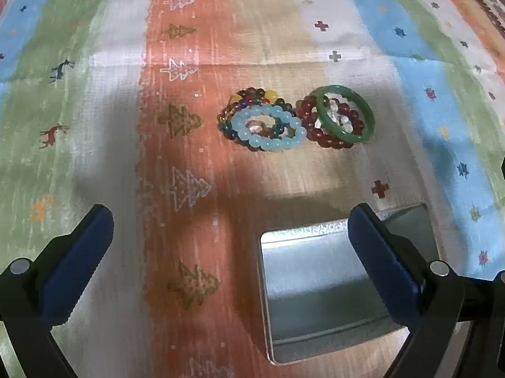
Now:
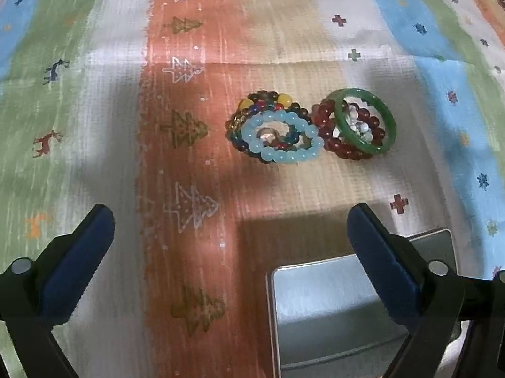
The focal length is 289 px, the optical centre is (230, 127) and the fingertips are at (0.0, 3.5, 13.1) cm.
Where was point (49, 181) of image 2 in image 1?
[54, 169]
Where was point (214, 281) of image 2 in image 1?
[208, 257]
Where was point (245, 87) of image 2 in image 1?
[235, 85]
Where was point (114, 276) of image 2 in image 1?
[115, 254]
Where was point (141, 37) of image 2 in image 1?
[141, 41]
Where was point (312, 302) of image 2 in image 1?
[302, 277]
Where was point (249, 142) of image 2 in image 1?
[238, 131]
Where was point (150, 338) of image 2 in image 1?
[148, 312]
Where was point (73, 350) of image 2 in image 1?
[73, 331]
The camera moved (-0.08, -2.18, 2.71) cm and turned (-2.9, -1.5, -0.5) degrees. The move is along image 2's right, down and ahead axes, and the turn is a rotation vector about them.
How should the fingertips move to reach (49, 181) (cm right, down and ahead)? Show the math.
Match in image 1: (54, 169)
Lens distortion: too large to triangulate
Depth by eye ≈ 22.0 cm
Right of the camera ≈ -16.4 cm
Down from the camera ≈ 4.8 cm
Offset = (right, down, depth) - fingertips = (-16.4, 4.8, 22.0) - (0.0, 3.5, 13.1) = (-16.4, 1.3, 8.9) cm
Between the fingers? no
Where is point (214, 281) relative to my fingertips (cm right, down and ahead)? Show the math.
Match in image 1: (208, 257)
Lens distortion: too large to triangulate
Depth by eye ≈ 19.4 cm
Right of the camera ≈ -1.2 cm
Down from the camera ≈ 11.5 cm
Offset = (right, down, depth) - fingertips = (-1.2, 11.5, 19.4) - (0.0, 3.5, 13.1) = (-1.2, 8.0, 6.3) cm
Between the fingers? no
